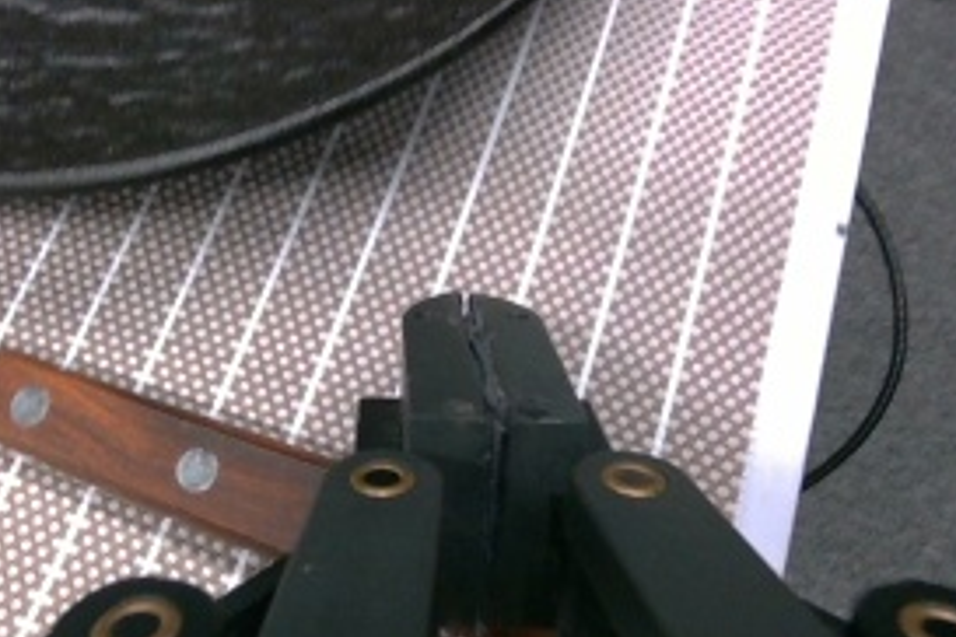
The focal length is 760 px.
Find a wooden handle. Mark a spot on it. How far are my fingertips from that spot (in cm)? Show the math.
Where the fingertips would meet: pixel (462, 355), depth ~ 11.2 cm
Wooden handle: pixel (131, 442), depth ~ 10.7 cm
Ahead = object depth - fingertip depth = 10.7 - 11.2 = -0.5 cm
Right of the fingertips ~ -4.7 cm
Down from the fingertips ~ 1.2 cm
Straight-line distance = sqrt(ahead**2 + right**2 + down**2) = sqrt((-0.5)**2 + (-4.7)**2 + 1.2**2) = 4.9 cm
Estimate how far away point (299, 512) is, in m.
0.104
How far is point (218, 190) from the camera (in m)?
0.127
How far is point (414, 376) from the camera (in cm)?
8.2
